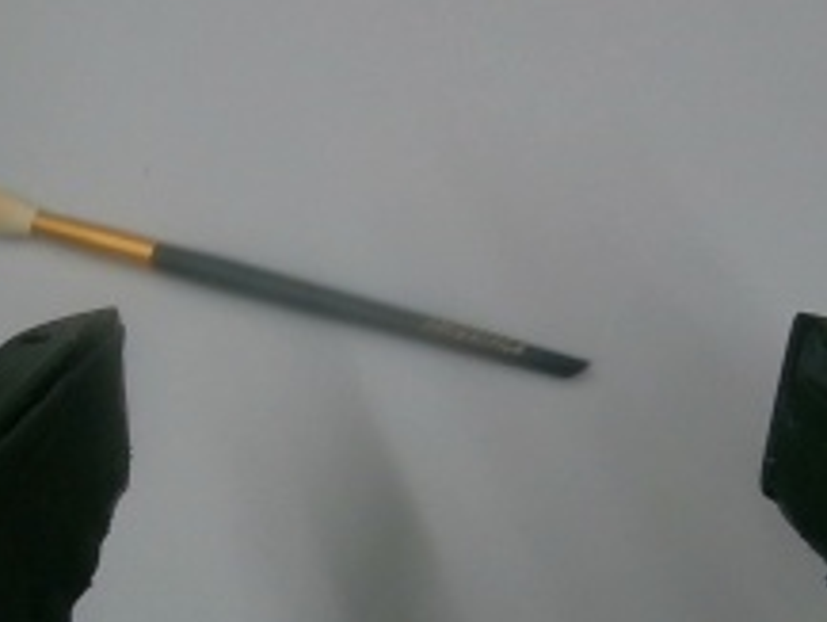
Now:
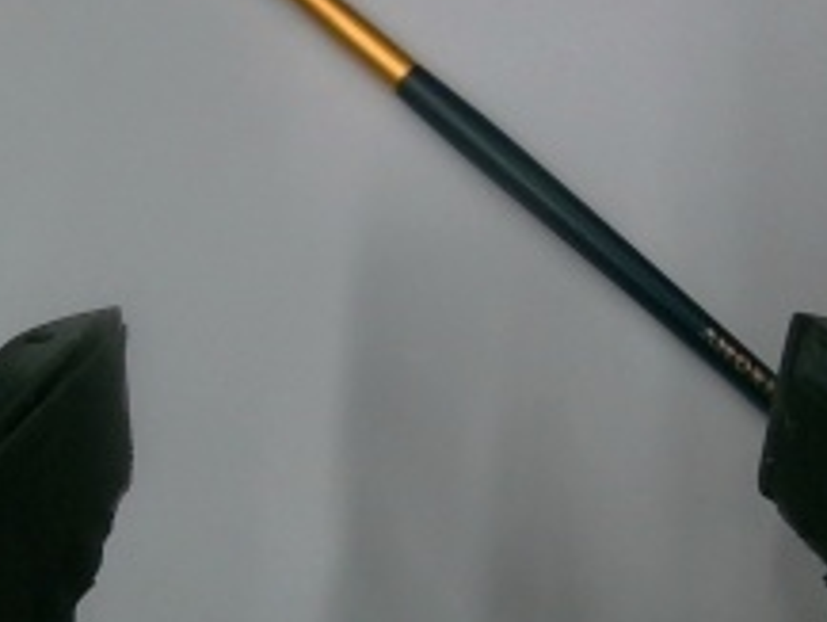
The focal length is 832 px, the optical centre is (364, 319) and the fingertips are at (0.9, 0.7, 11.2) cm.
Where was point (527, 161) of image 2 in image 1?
[272, 276]
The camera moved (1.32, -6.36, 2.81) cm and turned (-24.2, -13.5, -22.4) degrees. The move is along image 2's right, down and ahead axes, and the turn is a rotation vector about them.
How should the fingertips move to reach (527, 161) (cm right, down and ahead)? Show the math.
Same point in image 1: (272, 276)
Lens distortion: small
With the camera's turn undone = (272, 276) rotated by (24.2, 13.5, 22.4) degrees = (570, -97)
Disparity in y = -97 - 161 = -258 px
Pixels from centre = -97 - 319 = -416 px
Depth = (focal length * move down - pixels from centre * move ahead) / disparity = (832 * (-6.36) - (-416) * 2.81) / (-258) = (-5291.52 - (-1168.96)) / (-258) = -4122.56 / (-258) = 16.0 cm
Right of the camera = (x - centre x) * depth / focal length = (527 - 364) * 16.0 / 832 = 3.1 cm
Down from the camera = (y - centre y) * depth / focal length = (161 - 319) * 16.0 / 832 = -3.0 cm
From the fingertips = (right, down, depth) - fingertips = (3.1, -3.0, 16.0) - (0.9, 0.7, 11.2) = (2.2, -3.7, 4.8) cm
Between the fingers? no
